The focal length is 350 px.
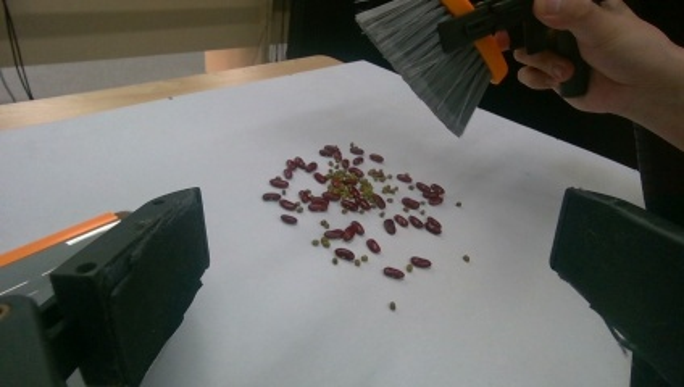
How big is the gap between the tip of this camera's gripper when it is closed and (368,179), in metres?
0.244

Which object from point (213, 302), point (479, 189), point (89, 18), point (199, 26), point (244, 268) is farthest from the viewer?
point (199, 26)

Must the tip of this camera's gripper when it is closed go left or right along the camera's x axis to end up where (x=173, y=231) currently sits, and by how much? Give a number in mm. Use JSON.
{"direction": "left", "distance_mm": 46}

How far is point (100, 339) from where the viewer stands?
0.057 m

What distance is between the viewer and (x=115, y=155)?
1.035ft

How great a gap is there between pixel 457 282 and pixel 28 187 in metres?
0.333

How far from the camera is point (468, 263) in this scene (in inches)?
11.00

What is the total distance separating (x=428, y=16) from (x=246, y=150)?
210 millimetres

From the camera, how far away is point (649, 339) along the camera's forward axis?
0.069 meters

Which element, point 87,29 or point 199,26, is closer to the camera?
point 87,29

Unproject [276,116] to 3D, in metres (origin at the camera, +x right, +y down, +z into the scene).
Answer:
(-0.081, -0.095, 0.432)

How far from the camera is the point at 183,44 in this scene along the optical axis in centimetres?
149.6

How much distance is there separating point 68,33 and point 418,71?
1.448 meters

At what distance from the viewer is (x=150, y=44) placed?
141.2 centimetres

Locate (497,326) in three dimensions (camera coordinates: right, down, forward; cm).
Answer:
(10.5, 9.0, 23.5)

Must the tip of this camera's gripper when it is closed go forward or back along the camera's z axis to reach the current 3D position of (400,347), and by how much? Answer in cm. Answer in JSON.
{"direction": "forward", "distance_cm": 10.0}

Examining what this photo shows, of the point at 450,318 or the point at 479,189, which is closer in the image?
the point at 450,318

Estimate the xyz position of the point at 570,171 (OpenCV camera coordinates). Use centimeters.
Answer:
(29.4, -2.8, 44.8)

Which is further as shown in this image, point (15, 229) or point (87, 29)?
point (87, 29)

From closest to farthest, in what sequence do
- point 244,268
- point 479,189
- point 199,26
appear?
point 244,268 → point 479,189 → point 199,26

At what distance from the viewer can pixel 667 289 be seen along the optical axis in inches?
2.60

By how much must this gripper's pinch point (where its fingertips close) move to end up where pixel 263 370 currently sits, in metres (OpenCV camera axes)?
(-0.052, 0.093, 0.075)

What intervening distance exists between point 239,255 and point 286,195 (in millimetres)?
80

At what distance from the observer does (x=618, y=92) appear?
29.8 cm

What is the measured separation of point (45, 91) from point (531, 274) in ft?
5.360

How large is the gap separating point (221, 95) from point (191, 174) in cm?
18.0

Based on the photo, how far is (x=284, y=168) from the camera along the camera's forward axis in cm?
34.5
